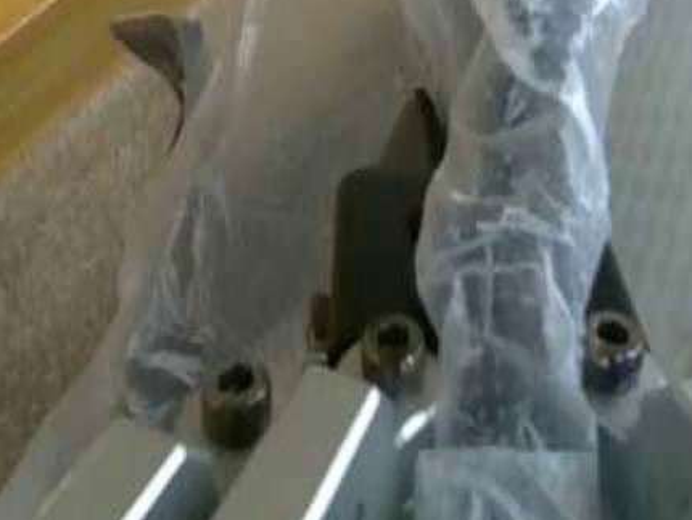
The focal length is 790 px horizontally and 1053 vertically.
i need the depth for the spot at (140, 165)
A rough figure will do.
39 cm
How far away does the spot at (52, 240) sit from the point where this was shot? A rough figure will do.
37 cm
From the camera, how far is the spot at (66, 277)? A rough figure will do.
37 cm
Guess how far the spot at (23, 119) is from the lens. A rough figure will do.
34 cm
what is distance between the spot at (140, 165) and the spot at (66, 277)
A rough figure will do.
6 cm
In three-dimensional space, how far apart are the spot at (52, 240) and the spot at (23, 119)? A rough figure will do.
5 cm
